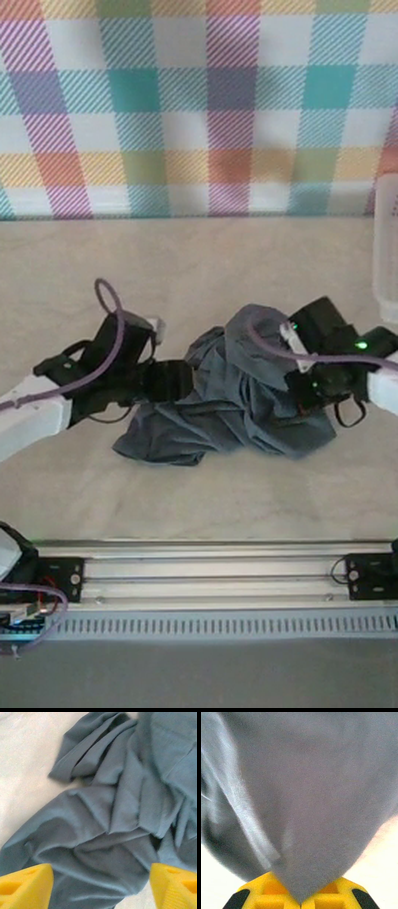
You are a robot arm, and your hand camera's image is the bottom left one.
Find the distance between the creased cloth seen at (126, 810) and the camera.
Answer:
~18 cm
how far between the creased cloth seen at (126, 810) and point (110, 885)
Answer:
~9 cm
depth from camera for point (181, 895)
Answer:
~6 cm
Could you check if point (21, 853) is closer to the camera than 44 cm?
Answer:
yep
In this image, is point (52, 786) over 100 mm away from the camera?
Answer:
yep
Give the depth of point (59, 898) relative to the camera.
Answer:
~18 cm
